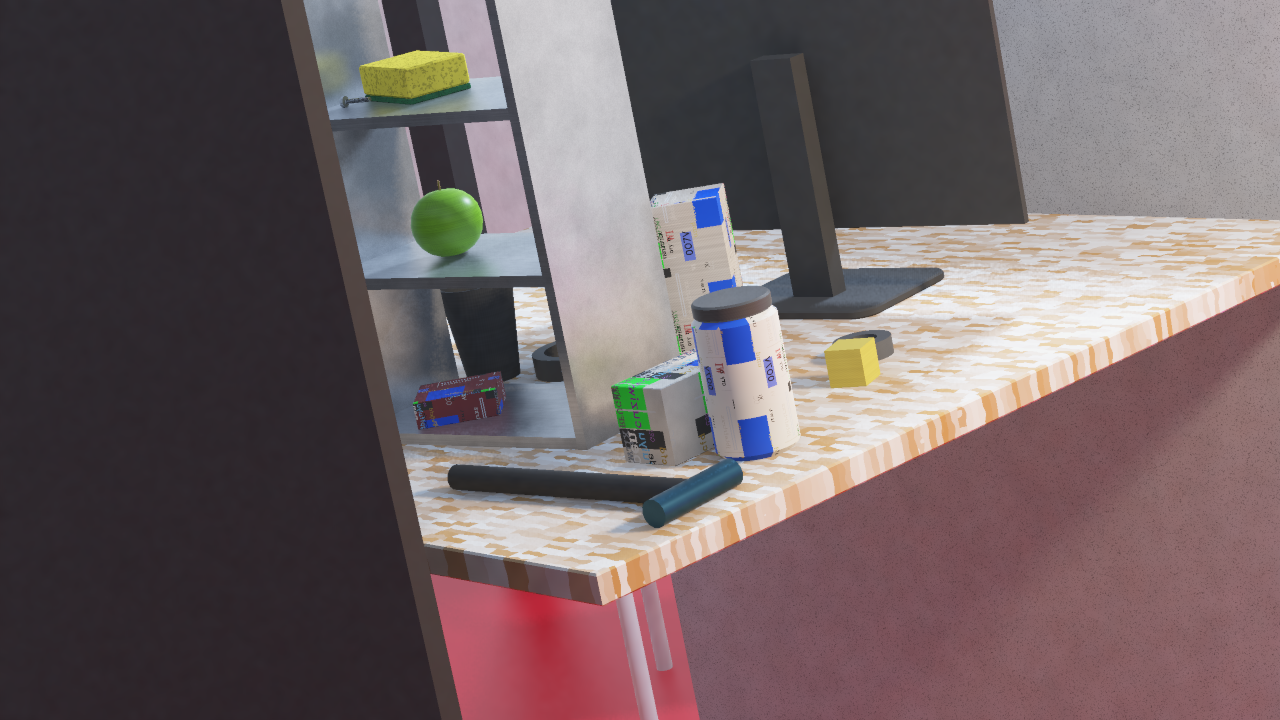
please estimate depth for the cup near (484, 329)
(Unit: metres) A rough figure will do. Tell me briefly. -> Roughly 3.2 meters from the viewpoint.
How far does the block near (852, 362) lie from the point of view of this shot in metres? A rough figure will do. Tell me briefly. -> Depth: 2.9 meters.
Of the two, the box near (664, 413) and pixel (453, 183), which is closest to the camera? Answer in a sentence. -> The box near (664, 413) is nearer the lens.
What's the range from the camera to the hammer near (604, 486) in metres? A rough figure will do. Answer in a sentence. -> It's 2.7 meters away.
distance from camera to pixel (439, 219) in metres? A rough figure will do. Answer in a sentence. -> It's about 3.0 meters away.
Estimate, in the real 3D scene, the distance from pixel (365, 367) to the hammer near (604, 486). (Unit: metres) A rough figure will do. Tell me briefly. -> About 0.4 meters, straight-line.
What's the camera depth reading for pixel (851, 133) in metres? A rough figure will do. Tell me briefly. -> Depth: 3.2 meters.
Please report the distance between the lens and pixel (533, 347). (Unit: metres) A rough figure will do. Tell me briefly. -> Somewhere near 3.3 meters.
